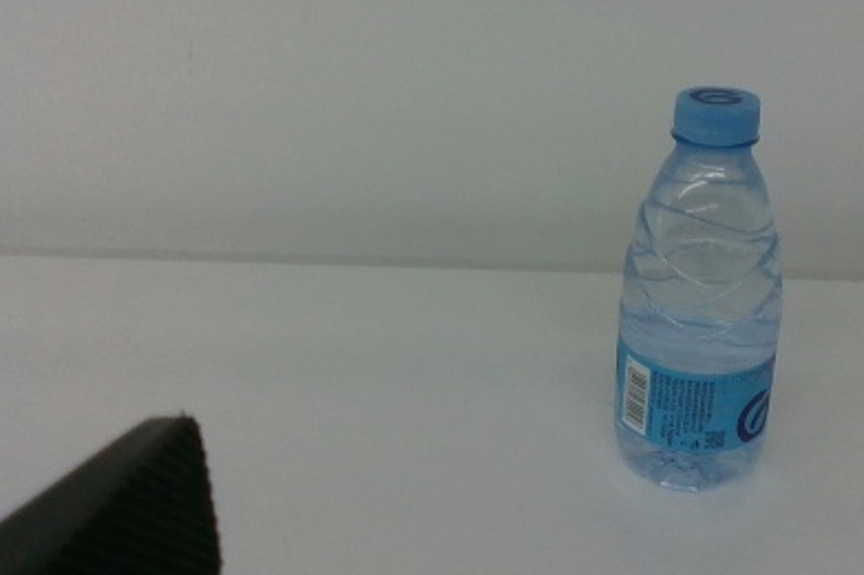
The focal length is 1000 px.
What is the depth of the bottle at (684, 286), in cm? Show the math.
Actual size ≈ 6.0 cm
Opposite edges: (625, 283), (781, 293)
Size in pixels = √((781 − 625)² + (293 − 283)²) = 156 px
Distance = focal length × actual size / size in pixels = 1000 × 6.0 / 156 = 38.5 cm
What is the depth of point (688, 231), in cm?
36.5
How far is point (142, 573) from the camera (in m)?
0.10
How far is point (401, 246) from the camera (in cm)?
67.1
